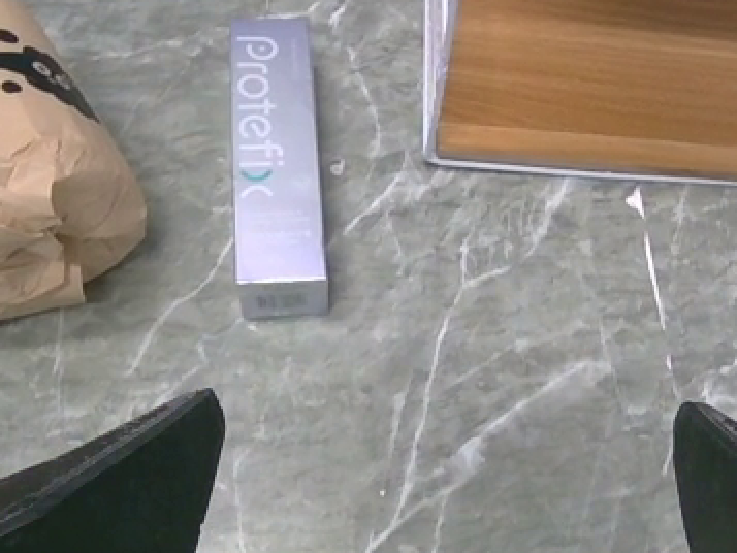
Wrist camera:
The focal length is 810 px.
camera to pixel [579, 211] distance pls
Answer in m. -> 0.46 meters
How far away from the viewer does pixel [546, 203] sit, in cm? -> 47 centimeters
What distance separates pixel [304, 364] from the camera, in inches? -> 16 inches
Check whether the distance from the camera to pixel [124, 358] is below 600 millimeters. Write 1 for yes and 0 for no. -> 1
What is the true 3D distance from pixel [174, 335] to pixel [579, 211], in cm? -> 23 centimeters
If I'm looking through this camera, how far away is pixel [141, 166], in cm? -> 47 centimeters
